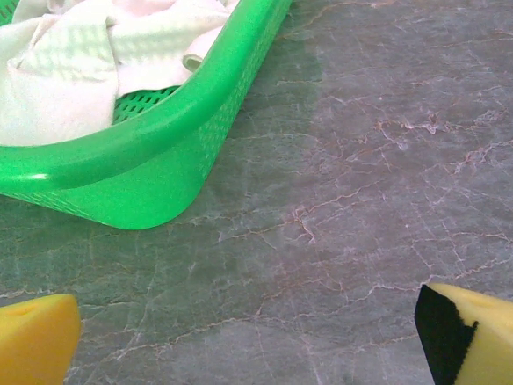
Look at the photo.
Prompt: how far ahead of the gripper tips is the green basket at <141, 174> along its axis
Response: 4.7 cm

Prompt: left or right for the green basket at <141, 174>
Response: Left

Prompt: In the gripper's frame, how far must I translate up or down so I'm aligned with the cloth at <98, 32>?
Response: Up by 5.7 cm

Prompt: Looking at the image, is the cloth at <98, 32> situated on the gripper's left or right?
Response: Left

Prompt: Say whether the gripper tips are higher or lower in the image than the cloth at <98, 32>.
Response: Lower

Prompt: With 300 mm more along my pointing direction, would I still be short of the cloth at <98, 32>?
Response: No

